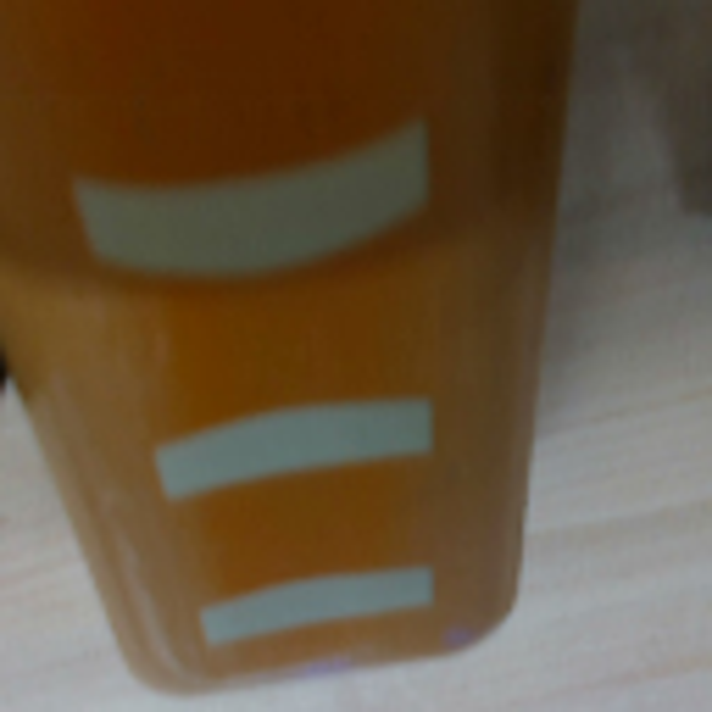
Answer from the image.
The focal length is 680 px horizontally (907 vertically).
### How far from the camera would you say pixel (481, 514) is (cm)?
It's 5.9 centimetres away.

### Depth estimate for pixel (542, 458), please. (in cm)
It's roughly 9.1 centimetres from the lens.

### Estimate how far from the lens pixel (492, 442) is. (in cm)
5.6 centimetres.

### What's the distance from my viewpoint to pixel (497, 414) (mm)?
Its depth is about 55 millimetres.

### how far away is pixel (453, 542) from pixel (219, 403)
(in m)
I get 0.023 metres.

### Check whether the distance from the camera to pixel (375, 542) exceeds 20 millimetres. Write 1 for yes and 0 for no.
1

